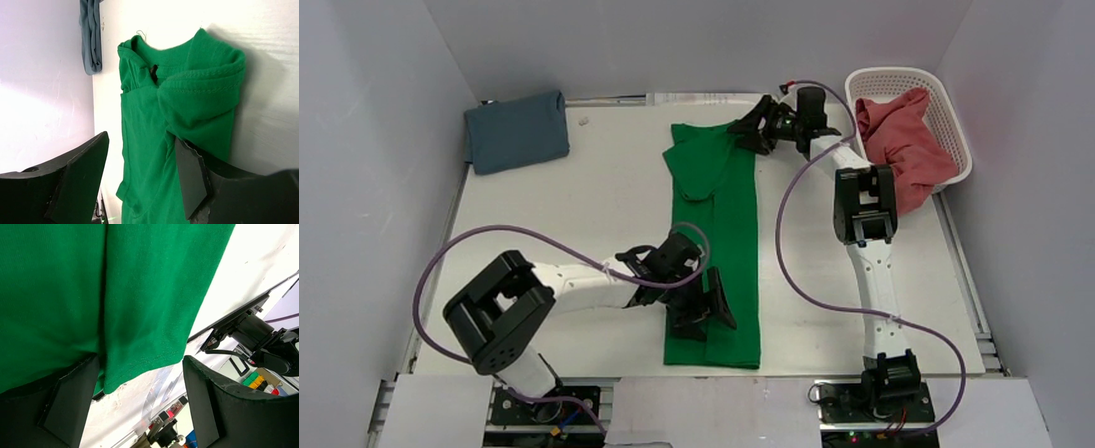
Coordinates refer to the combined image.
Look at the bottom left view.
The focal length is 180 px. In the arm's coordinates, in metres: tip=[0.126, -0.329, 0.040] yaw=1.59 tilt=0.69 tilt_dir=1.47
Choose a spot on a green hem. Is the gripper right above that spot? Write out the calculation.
Green hem: at (144, 366)
Where the gripper would land: (127, 345)
Gap right in the picture ≈ 0.014 m
Gap up in the picture ≈ -0.050 m
Picture right, in the arm's axes = (cos(yaw), sin(yaw)) = (cos(1.59), sin(1.59)) = (-0.019, 1.000)
Picture up, in the arm's axes = (-sin(yaw), cos(yaw)) = (-1.000, -0.019)
Move = gap right · picture right + gap up · picture up = 0.014 · (-0.019, 1.000) + (-0.050) · (-1.000, -0.019) = (0.050, 0.015) m
Target = tip + move = (0.126, -0.329) + (0.050, 0.015) = (0.176, -0.314) m
Length of the move = √(0.050² + 0.015²) = 0.052 m
Lined up (within 0.02 m)? 0.052 ≥ 0.02, so no
